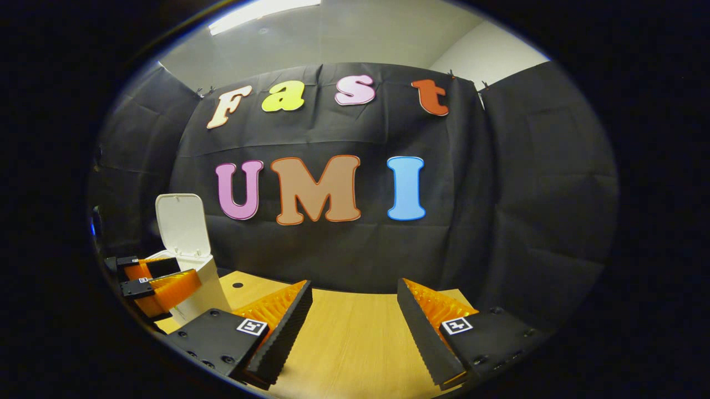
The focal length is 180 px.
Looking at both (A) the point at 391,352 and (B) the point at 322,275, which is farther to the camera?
(B) the point at 322,275

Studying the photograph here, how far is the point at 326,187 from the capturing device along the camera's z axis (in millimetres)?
699

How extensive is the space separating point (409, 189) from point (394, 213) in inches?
4.75

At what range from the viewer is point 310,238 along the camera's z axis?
0.73 m

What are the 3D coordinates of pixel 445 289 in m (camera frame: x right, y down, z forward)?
(0.458, 0.390, 0.720)

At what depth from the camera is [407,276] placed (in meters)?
0.72

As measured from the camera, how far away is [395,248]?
0.71 metres

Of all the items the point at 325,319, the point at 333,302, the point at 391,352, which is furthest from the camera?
the point at 333,302

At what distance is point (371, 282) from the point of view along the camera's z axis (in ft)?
2.42

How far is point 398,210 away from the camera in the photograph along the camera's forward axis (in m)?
0.69

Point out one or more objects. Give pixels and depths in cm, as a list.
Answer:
- bin [202, 280]: 28.9 cm
- wooden table [355, 338]: 41.2 cm

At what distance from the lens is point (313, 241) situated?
0.73 m

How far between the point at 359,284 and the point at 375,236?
0.25m

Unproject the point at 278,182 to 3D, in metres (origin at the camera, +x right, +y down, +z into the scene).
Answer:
(-0.300, -0.166, 0.716)

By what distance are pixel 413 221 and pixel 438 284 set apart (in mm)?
366

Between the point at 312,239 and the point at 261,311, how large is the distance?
0.65m

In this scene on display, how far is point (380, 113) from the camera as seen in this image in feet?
2.19

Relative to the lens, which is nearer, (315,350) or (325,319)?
(315,350)
